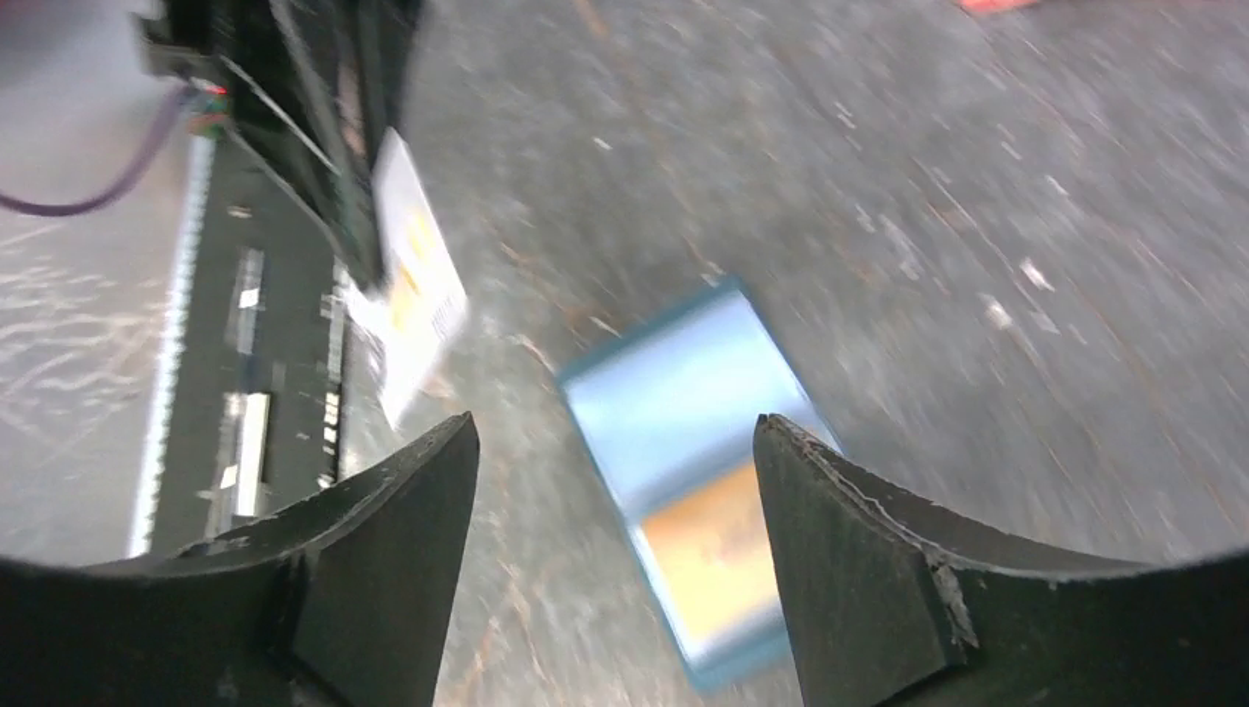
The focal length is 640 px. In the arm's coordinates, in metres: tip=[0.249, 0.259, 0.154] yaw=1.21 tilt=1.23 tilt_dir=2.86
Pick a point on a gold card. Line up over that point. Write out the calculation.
Gold card: pixel (704, 533)
Spot straight below the gripper: (689, 496)
Gap right in the picture ≈ 0.006 m
Gap up in the picture ≈ -0.016 m
Picture right, in the arm's axes = (cos(yaw), sin(yaw)) = (cos(1.21), sin(1.21)) = (0.353, 0.936)
Picture up, in the arm's axes = (-sin(yaw), cos(yaw)) = (-0.936, 0.353)
Move = gap right · picture right + gap up · picture up = 0.006 · (0.353, 0.936) + (-0.016) · (-0.936, 0.353) = (0.017, 0.000) m
Goal = tip + move = (0.249, 0.259) + (0.017, 0.000) = (0.266, 0.259) m
Distance to move = √(0.017² + 0.000²) = 0.017 m
Lined up to begin with (within 0.02 m)? 0.017 < 0.02, so yes
